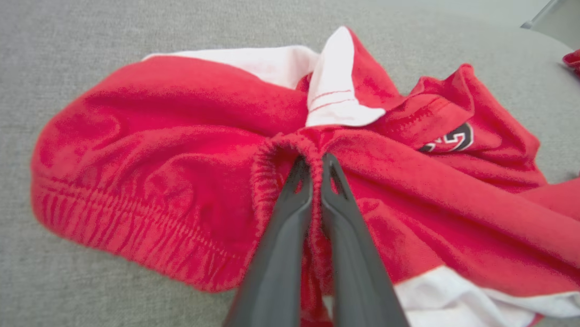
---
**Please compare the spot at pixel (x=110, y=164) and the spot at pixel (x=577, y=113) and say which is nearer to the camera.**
spot at pixel (x=110, y=164)

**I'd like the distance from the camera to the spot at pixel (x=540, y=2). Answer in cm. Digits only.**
71.4

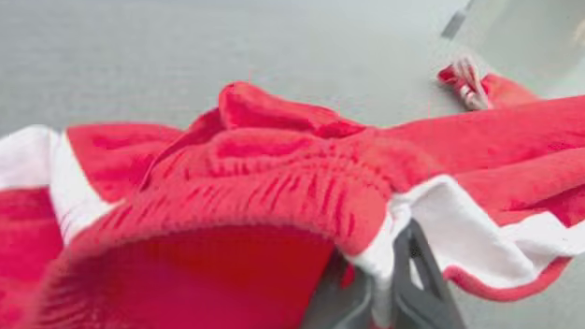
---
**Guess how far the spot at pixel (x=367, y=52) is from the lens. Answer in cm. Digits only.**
49.7

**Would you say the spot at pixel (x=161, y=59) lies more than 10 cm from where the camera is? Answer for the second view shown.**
yes

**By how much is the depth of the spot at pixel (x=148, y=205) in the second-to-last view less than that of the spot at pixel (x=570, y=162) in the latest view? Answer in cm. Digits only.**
4.8

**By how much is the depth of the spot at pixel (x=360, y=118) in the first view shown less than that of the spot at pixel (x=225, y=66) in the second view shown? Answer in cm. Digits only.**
26.9

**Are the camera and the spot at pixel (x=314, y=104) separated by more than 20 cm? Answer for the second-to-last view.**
no

